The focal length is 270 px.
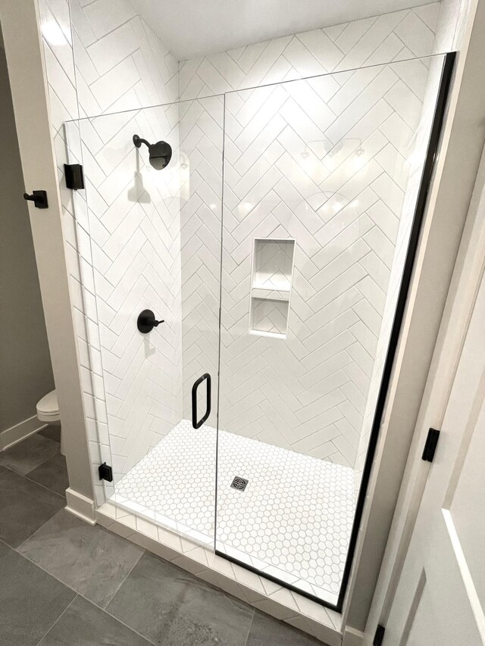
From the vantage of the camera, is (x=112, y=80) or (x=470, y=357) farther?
(x=112, y=80)

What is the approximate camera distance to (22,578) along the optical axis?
1.25 meters

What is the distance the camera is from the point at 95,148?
1243 millimetres

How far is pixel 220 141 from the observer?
164cm

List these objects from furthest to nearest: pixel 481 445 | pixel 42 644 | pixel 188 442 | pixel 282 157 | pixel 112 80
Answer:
pixel 188 442 > pixel 282 157 > pixel 112 80 > pixel 42 644 > pixel 481 445

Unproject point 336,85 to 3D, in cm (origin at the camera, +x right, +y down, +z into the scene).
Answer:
(49, -124, 142)

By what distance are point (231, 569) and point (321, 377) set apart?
3.66ft

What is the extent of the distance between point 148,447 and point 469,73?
7.27 feet

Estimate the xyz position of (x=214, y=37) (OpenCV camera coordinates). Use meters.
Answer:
(-0.16, -1.57, 1.50)

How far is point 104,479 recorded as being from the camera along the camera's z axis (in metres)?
1.51

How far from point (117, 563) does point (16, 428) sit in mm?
1372

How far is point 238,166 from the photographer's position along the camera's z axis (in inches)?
66.3

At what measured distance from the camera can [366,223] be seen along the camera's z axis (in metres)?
1.52

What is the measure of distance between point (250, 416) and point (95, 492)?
106cm

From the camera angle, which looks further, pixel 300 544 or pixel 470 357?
pixel 300 544

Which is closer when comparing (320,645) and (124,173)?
(320,645)

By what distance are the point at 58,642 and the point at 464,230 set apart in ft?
6.43

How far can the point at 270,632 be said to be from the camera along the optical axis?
111 cm

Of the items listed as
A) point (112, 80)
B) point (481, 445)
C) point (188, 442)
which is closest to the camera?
point (481, 445)

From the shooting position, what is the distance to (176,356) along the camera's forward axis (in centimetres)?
187

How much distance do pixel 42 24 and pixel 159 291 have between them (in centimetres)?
117

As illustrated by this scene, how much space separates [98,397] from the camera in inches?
56.1

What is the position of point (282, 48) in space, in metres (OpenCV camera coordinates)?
(0.22, -1.52, 1.51)
